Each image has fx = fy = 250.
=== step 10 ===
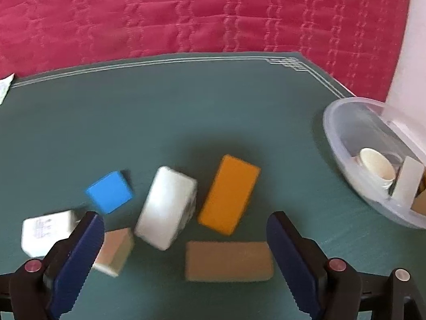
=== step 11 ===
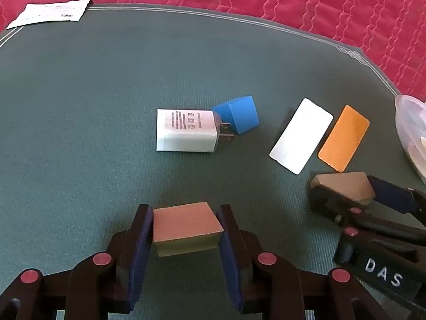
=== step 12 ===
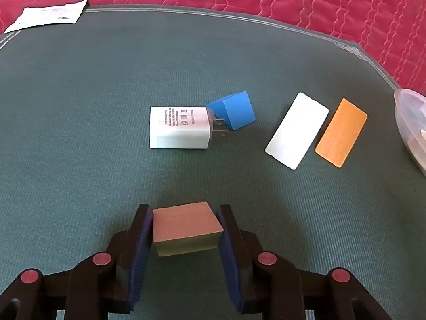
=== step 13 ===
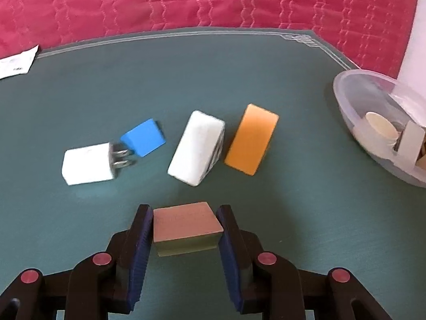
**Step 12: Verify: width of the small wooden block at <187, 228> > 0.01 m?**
yes

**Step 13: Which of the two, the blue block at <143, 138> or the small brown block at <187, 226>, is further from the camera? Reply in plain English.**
Measured from the camera, the farther of the blue block at <143, 138> and the small brown block at <187, 226> is the blue block.

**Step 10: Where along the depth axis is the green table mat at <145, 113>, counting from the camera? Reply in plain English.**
The green table mat at <145, 113> is at a depth of 0.315 m.

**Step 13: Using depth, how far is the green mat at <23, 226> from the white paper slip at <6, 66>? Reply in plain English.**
From the green mat at <23, 226> to the white paper slip at <6, 66> it is 0.399 m.

